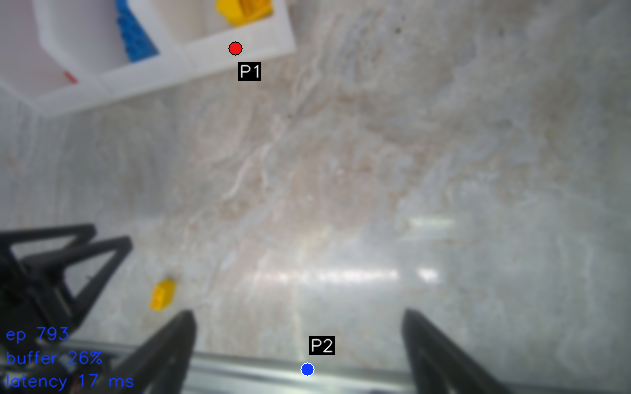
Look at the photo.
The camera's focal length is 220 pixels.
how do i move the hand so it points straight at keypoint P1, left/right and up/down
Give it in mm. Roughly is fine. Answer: left 59, up 111
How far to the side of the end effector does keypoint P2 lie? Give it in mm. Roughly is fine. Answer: right 10
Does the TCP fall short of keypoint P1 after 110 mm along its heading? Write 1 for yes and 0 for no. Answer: 1
